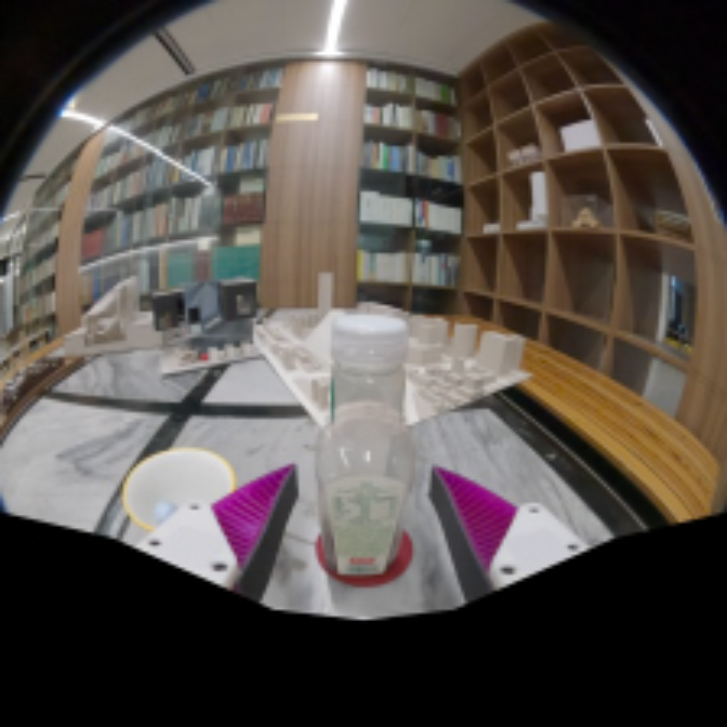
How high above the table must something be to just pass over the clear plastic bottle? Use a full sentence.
Measured up from the table, the highest point of the clear plastic bottle is at 0.210 metres.
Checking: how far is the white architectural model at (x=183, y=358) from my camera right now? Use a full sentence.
The white architectural model at (x=183, y=358) is at a depth of 0.639 metres.
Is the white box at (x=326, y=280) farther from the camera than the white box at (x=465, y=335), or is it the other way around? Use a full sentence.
Between the white box at (x=326, y=280) and the white box at (x=465, y=335), the greater distance from the camera belongs to the white box at (x=326, y=280).
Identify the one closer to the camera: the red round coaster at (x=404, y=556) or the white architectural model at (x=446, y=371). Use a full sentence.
Measured from the camera, the closer of the red round coaster at (x=404, y=556) and the white architectural model at (x=446, y=371) is the red round coaster.
